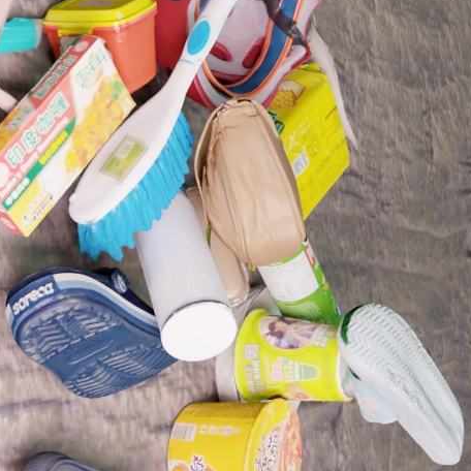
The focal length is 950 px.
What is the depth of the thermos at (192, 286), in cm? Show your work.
Edge pixels: (164, 209), (215, 356)
True span across the view: about 14.6 cm
Span in the image = sqrt((215 - 164)^2 + (356 - 209)^2) = 156 px
Depth = focal length * true span / span in the image = 950 * 14.6 / 156 = 88.9 cm
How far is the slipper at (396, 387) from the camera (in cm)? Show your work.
Edge pixels: (350, 310), (451, 465)
True span across the view: about 20.6 cm
Span in the image = sqrt((451 - 350)^2 + (465 - 310)^2) = 185 px
Depth = focal length * true span / span in the image = 950 * 20.6 / 185 = 105.8 cm
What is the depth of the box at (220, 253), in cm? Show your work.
Edge pixels: (196, 186), (242, 304)
True span across the view: about 13.7 cm
Span in the image = sqrt((242 - 196)^2 + (304 - 186)^2) = 127 px
Depth = focal length * true span / span in the image = 950 * 13.7 / 127 = 102.5 cm
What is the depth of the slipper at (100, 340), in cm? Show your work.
Edge pixels: (57, 267), (116, 393)
True span across the view: about 12.4 cm
Span in the image = sqrt((116 - 57)^2 + (393 - 267)^2) = 139 px
Depth = focal length * true span / span in the image = 950 * 12.4 / 139 = 84.7 cm
